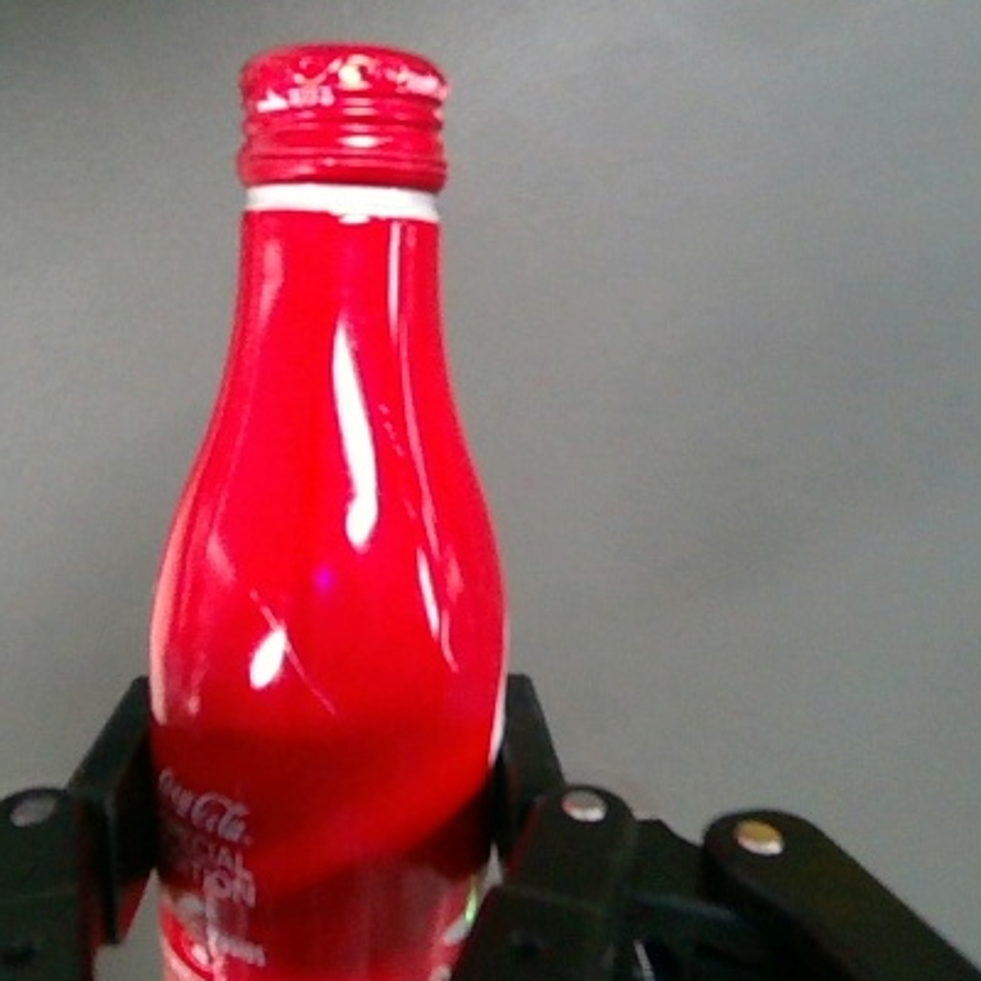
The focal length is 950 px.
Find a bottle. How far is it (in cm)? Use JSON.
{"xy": [327, 631], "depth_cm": 11.9}
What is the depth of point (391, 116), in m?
0.12
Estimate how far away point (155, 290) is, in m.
0.39
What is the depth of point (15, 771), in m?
0.41
